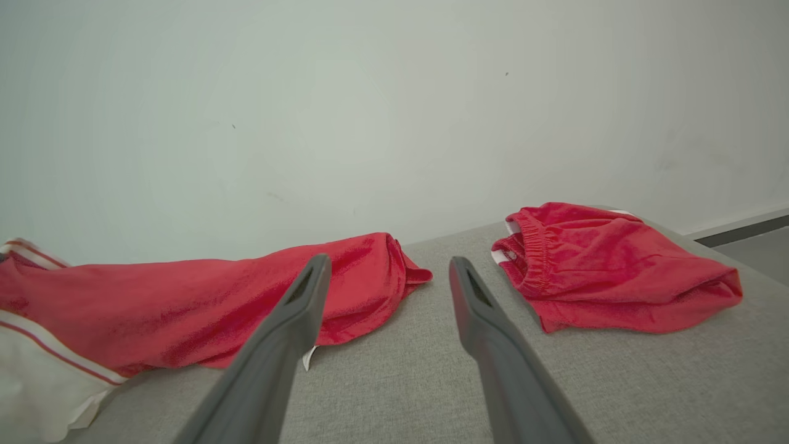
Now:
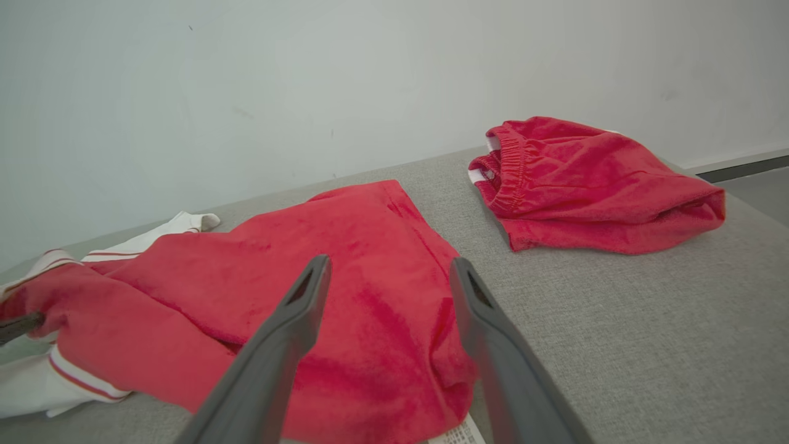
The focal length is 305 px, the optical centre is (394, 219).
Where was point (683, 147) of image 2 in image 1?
[691, 213]
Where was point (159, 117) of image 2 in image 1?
[197, 200]
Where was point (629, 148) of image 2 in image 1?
[642, 232]
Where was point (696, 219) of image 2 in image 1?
[716, 297]
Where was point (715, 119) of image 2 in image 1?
[718, 187]
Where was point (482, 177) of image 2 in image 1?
[505, 258]
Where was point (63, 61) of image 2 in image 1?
[117, 152]
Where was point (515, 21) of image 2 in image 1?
[517, 113]
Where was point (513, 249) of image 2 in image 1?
[545, 330]
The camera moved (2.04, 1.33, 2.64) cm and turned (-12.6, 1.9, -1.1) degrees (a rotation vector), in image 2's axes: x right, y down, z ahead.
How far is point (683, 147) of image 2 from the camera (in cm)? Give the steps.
Match in image 1: (691, 213)
Lens distortion: too large to triangulate
Depth by eye ~ 72.2 cm
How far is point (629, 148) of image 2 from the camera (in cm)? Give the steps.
Match in image 1: (642, 232)
Lens distortion: small
With the camera's turn undone = (642, 232) rotated by (12.6, -1.9, 1.1) degrees = (629, 170)
Parallax in y = 170 - 148 = 22 px
Pixels from centre = 170 - 219 = -49 px
Depth = (focal length * move down - pixels from centre * move ahead) / parallax = (305 * 1.33 - (-49) * 2.64) / 22 = (405.65 - (-129.36)) / 22 = 535.01 / 22 = 24.3 cm
